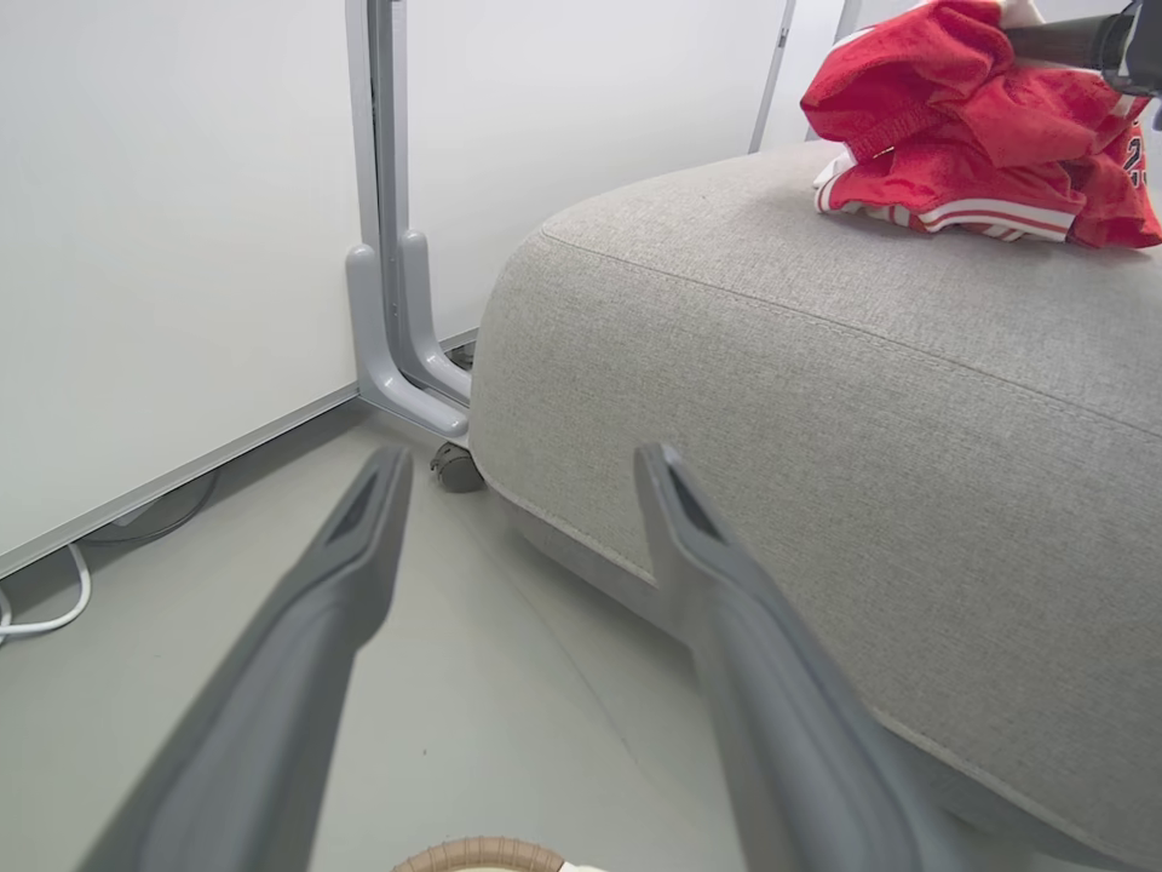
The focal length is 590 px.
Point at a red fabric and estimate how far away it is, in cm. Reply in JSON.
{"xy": [962, 125], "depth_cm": 33.7}
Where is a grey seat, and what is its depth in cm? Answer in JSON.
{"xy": [990, 425], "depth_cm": 27.8}
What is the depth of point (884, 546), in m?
0.316
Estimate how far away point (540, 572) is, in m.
0.601
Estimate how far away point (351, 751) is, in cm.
44.1
